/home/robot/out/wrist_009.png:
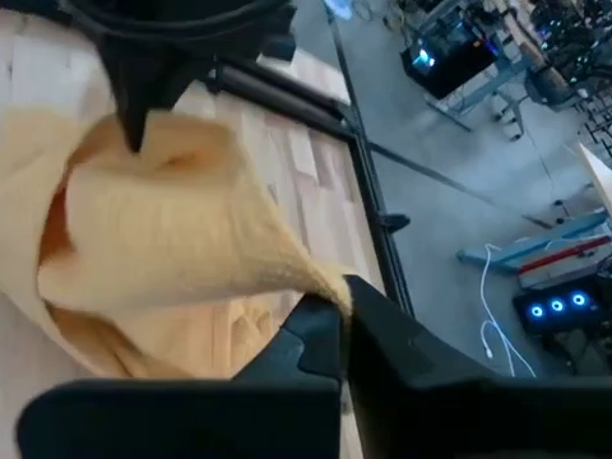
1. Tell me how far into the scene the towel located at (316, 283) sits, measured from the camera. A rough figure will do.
0.1 m
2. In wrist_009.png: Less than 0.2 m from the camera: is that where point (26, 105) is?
no
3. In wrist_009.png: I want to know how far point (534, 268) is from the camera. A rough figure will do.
2.9 m
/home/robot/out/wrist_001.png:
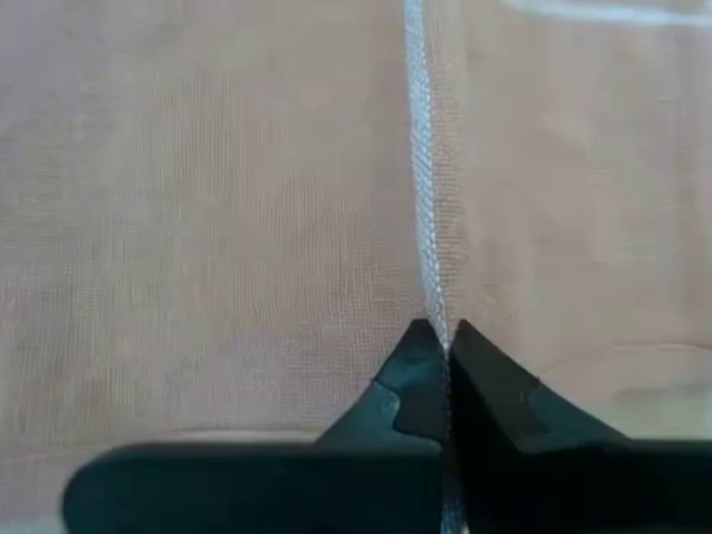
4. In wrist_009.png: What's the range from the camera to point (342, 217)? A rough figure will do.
0.6 m
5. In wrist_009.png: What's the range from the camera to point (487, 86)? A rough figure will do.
3.2 m
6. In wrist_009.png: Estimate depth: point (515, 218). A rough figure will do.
3.5 m
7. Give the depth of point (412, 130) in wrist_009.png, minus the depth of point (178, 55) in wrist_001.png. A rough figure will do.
2.7 m
